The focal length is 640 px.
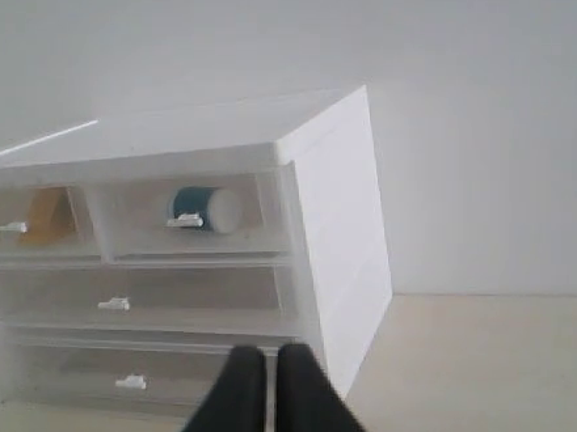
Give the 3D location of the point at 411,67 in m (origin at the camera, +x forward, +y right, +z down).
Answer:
(0.663, 0.125, -0.152)

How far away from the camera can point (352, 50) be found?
67.7cm

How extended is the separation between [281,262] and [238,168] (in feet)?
0.277

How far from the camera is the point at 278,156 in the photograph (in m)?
0.456

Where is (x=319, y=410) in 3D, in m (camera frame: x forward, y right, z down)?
(0.091, 0.004, 0.027)

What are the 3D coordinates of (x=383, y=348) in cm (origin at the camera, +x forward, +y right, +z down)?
(65.3, 9.6, 13.4)

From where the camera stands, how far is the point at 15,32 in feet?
2.706

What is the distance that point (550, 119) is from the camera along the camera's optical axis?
0.636 m

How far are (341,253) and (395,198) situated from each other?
6.81 inches

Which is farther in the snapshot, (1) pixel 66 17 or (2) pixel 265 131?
(1) pixel 66 17

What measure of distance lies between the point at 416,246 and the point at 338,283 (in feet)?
0.654

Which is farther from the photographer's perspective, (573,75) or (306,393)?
(573,75)

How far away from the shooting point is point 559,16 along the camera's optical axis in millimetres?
602

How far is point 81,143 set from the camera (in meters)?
0.609

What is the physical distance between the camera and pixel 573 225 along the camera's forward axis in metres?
0.665

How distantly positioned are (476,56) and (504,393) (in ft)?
1.041

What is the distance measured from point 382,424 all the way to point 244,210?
0.210 m

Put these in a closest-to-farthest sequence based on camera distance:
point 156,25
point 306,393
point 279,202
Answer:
point 306,393 → point 279,202 → point 156,25

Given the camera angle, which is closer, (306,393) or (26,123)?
(306,393)

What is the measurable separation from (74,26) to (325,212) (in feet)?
1.482

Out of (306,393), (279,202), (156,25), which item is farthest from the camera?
(156,25)

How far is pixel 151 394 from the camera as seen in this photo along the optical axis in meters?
0.599

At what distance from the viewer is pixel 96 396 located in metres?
0.623
